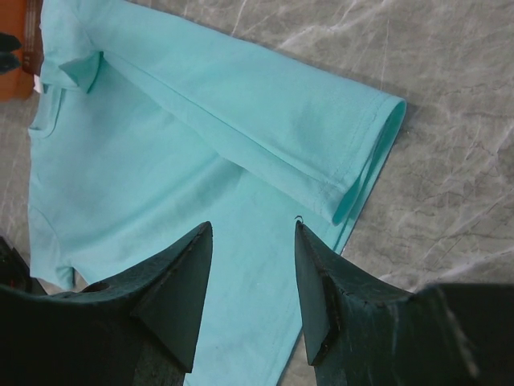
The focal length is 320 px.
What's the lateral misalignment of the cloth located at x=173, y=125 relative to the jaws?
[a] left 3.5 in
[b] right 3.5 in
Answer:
a
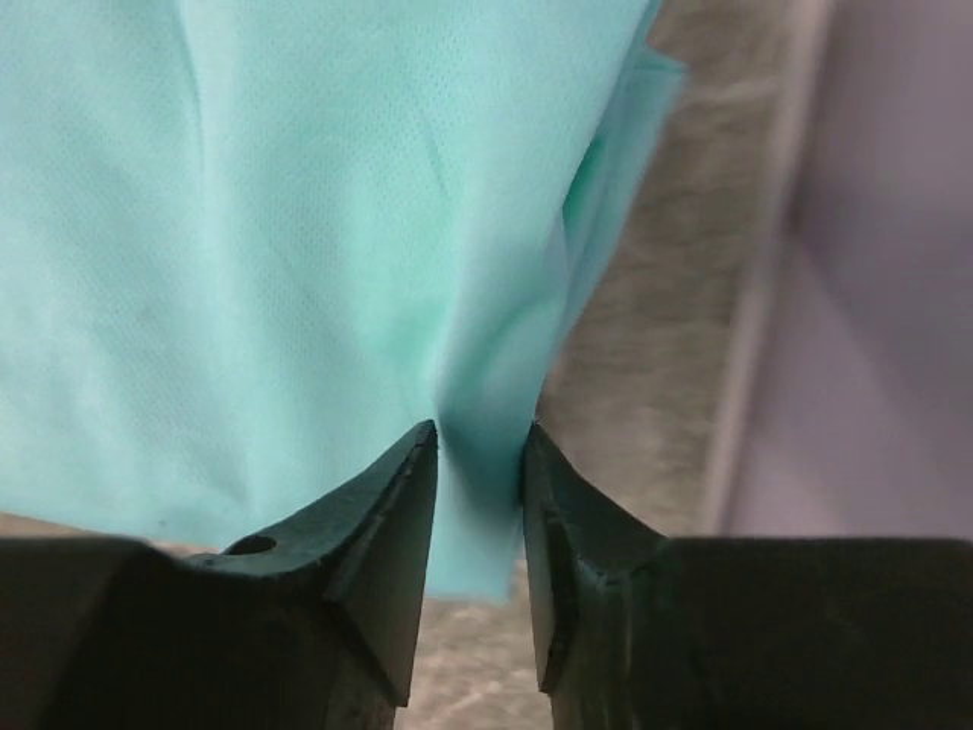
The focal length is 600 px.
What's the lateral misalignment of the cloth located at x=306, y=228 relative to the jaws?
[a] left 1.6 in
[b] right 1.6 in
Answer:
a
